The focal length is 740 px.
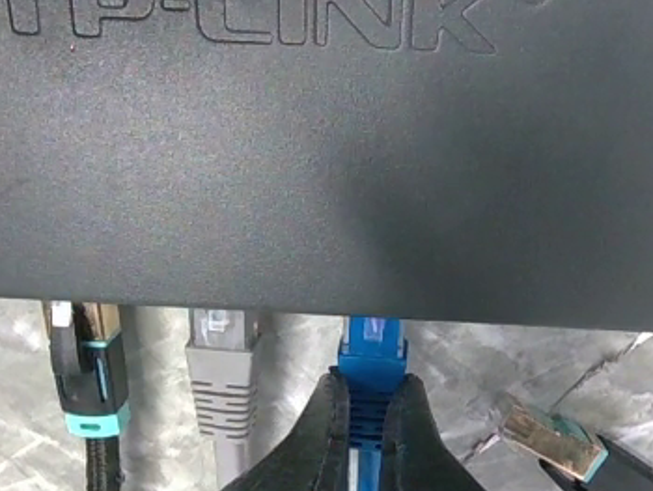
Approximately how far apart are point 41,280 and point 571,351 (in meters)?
0.103

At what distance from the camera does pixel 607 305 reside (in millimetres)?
120

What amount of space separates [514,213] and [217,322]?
59 mm

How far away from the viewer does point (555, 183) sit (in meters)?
0.114

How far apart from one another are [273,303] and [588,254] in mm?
54

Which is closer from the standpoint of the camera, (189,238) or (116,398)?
(189,238)

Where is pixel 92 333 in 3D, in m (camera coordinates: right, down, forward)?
(-0.045, 0.017, 0.146)

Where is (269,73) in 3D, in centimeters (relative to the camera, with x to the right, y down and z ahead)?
(-0.8, -2.6, 11.6)

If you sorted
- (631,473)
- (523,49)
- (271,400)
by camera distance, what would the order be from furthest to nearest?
(271,400)
(631,473)
(523,49)

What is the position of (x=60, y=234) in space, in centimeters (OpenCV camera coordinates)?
(-4.4, -0.2, 12.9)

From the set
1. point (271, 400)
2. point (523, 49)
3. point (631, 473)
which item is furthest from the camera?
point (271, 400)

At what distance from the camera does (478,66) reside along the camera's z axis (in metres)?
0.111

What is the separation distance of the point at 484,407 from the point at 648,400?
0.116 feet

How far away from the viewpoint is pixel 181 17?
0.115 m

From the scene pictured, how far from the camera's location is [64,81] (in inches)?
4.74

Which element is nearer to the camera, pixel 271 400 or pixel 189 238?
pixel 189 238

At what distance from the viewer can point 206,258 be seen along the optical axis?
0.127 metres

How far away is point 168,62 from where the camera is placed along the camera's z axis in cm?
11.7

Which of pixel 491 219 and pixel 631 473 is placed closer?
pixel 491 219

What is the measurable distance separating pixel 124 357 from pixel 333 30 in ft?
0.270

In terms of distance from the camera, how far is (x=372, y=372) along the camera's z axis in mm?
138

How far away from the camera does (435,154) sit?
115mm

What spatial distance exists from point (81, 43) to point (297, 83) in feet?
0.110
